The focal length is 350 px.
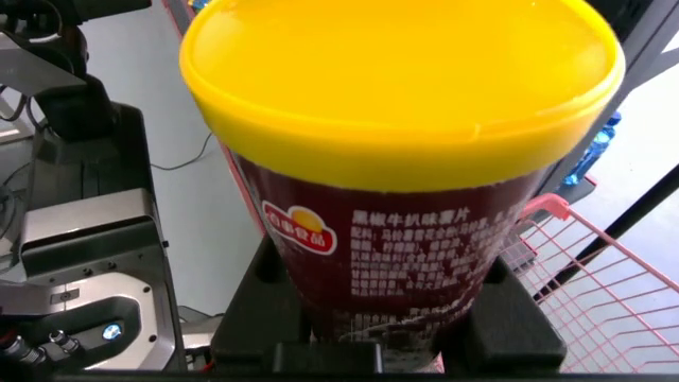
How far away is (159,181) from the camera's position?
1344 mm

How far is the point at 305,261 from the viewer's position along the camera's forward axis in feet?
0.204

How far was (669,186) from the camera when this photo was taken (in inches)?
18.14
